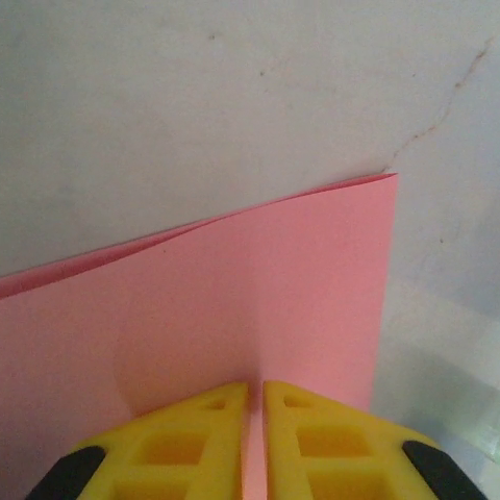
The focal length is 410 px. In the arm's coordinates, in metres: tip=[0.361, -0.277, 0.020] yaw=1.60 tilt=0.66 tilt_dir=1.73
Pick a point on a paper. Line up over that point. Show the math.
Paper: at (257, 294)
Where the gripper would land: (250, 400)
Gap right in the image ≈ 0.002 m
Gap up in the image ≈ 0.027 m
Image right, in the arm's axes = (cos(yaw), sin(yaw)) = (cos(1.60), sin(1.60)) = (-0.029, 1.000)
Image up, in the arm's axes = (-sin(yaw), cos(yaw)) = (-1.000, -0.029)
Move = gap right × image right + gap up × image up = 0.002 × (-0.029, 1.000) + 0.027 × (-1.000, -0.029) = (-0.027, 0.001) m
Target = tip + move = (0.361, -0.277) + (-0.027, 0.001) = (0.334, -0.276) m
Length of the move = √((-0.027)² + 0.001²) = 0.027 m
Already lined up (within 0.02 m)? 0.027 ≥ 0.02, so no
